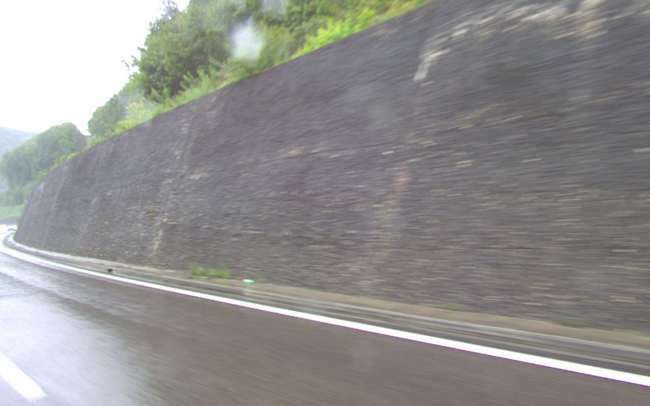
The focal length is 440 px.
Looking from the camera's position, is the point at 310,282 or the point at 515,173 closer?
the point at 515,173

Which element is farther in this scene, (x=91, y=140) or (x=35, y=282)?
(x=91, y=140)

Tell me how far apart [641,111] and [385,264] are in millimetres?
4588

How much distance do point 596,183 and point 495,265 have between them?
1817 mm

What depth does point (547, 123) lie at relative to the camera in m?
6.82

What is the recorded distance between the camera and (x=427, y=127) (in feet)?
27.7

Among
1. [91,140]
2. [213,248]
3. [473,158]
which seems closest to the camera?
[473,158]

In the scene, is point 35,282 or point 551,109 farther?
point 35,282

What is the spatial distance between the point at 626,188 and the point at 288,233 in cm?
686

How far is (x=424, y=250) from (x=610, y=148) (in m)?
3.21

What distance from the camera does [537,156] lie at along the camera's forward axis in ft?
22.2

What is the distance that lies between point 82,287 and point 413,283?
336 inches

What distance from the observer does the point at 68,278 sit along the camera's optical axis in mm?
13639

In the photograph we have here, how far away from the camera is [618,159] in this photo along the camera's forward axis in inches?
236

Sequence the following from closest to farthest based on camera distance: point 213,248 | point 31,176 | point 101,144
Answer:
point 213,248, point 101,144, point 31,176

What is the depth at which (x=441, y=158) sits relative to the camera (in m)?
8.03

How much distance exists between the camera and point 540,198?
6562mm

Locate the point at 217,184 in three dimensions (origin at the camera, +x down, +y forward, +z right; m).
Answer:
(-0.53, 13.74, -3.28)

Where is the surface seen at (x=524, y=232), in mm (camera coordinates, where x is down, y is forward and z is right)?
(443, 6564, 3075)

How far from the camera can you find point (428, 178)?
813cm

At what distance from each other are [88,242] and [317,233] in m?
16.0

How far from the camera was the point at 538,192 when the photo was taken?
6630 millimetres

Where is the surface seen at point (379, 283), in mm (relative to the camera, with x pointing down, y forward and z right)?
(1443, 8051, 1011)
